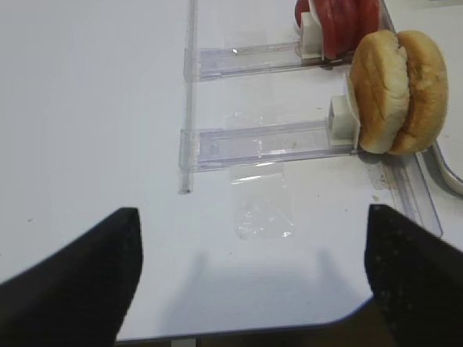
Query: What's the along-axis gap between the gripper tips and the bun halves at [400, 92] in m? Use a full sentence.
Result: The forward distance from the fingertips along the gripper's pointing direction to the bun halves at [400, 92] is 0.135 metres.
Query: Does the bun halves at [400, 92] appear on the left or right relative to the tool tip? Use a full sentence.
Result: To grasp the bun halves at [400, 92], the jaws have to slide right.
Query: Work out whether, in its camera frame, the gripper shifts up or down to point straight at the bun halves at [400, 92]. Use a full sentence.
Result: In the camera picture, the jaws need to travel toward the bun halves at [400, 92] by going up.
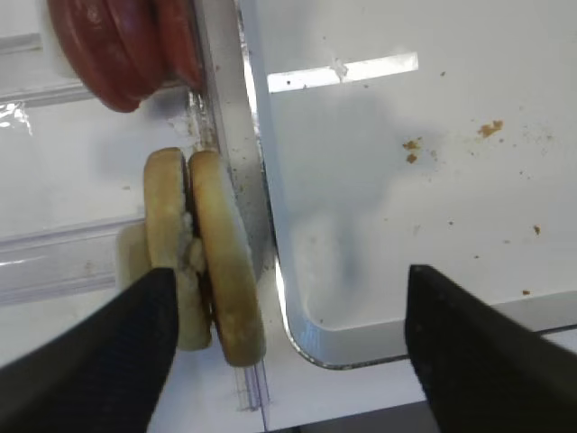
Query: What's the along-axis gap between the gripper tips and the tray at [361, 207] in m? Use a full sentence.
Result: The forward distance from the fingertips along the gripper's pointing direction to the tray at [361, 207] is 0.122 metres.
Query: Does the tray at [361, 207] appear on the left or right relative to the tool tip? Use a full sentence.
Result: To grasp the tray at [361, 207], the jaws have to slide right.
